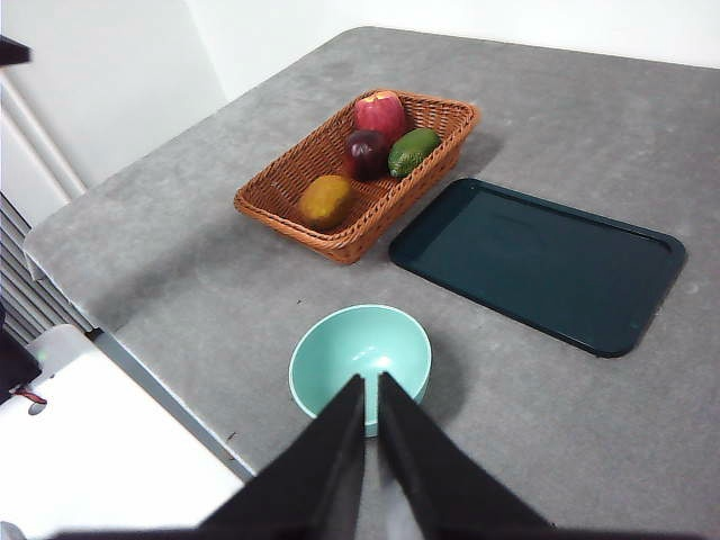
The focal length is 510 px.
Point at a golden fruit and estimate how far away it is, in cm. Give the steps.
Location: (324, 201)
Edge pixels: (298, 203), (351, 203)
Apparent size = 351 - 298 = 53 px
Physical size ≈ 6.1 cm
Distance = focal length × physical size / apparent size = 510 × 6.1 / 53 = 58.7 cm
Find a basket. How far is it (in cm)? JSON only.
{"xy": [282, 201], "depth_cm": 65.4}
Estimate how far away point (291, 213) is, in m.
0.652
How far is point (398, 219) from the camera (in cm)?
61.7
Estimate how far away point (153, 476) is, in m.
0.443
